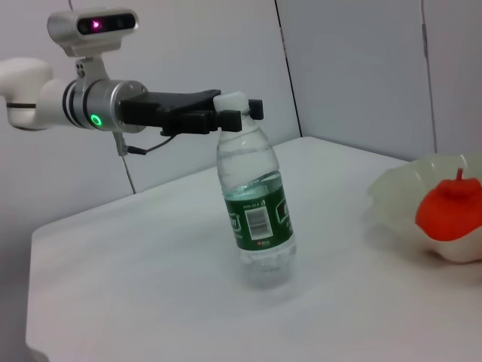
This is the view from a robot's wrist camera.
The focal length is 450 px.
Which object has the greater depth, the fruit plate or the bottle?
the fruit plate

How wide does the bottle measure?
60 millimeters

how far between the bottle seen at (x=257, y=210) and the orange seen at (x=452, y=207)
199 millimeters

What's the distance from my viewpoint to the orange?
467 millimeters

